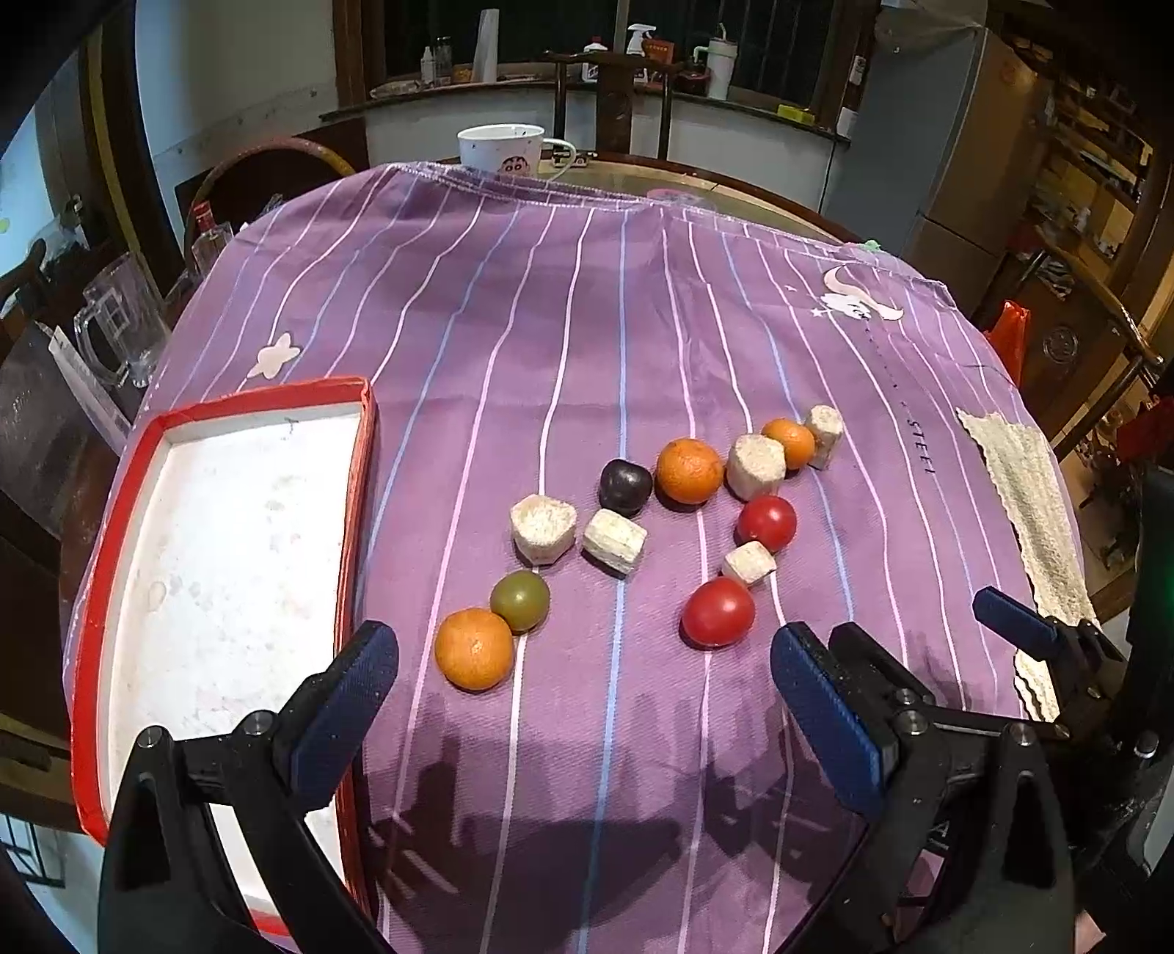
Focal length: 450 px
Input: Given that the red-rimmed white tray at <218, 601> won't move, must the green fruit at <519, 597> go left or right to reach it?
Output: left
Input: The big orange mandarin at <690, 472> wider than 6cm?
Output: no
Input: In image coordinates, is the big orange mandarin located right or left of the red-rimmed white tray at <218, 601>?
Output: right
Input: Which way, left or right, should the red-rimmed white tray at <218, 601> be dragged across the image to reach the purple striped cloth at <633, 793>?
Output: right
Input: To reach the green fruit at <519, 597>, which vertical direction in the picture must the purple striped cloth at <633, 793> travel?
Output: up
Input: Considering only the image's vertical axis, to reach the big orange mandarin, which way does the purple striped cloth at <633, 793> need to move?
Output: up
